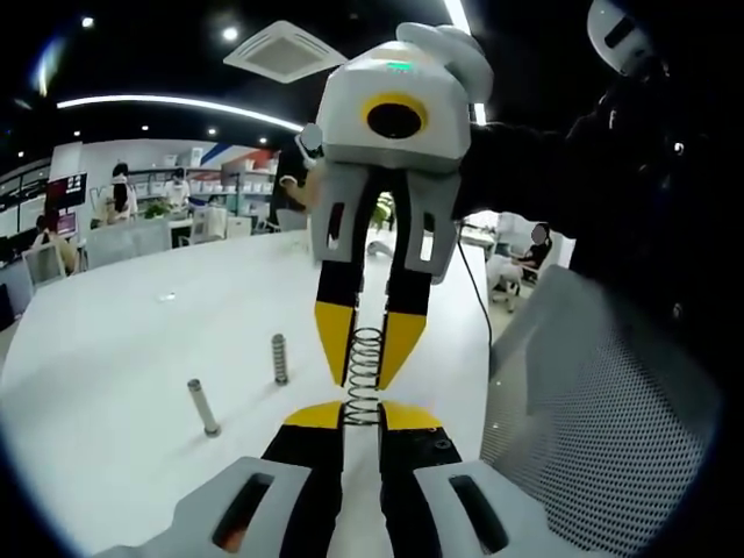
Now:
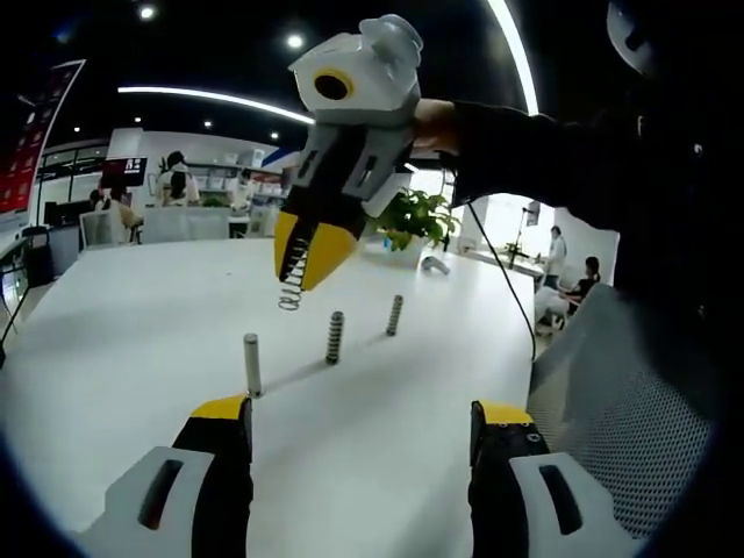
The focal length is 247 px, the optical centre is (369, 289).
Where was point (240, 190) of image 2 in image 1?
[176, 190]
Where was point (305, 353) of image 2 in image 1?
[254, 379]
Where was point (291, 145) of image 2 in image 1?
[229, 140]
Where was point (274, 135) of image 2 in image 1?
[213, 131]
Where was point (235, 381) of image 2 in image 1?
[193, 421]
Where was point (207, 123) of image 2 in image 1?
[145, 127]
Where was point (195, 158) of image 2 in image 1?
[135, 165]
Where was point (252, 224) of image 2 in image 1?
[195, 227]
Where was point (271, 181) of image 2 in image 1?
[211, 179]
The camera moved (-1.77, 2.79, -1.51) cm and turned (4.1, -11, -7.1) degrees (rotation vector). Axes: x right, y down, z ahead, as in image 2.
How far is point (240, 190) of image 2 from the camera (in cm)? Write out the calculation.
Same point in image 1: (176, 190)
Lens distortion: too large to triangulate
Depth by eye ≈ 333.0 cm
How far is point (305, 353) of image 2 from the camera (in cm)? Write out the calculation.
Same point in image 1: (254, 379)
Lens distortion: too large to triangulate
Depth by eye ≈ 26.9 cm
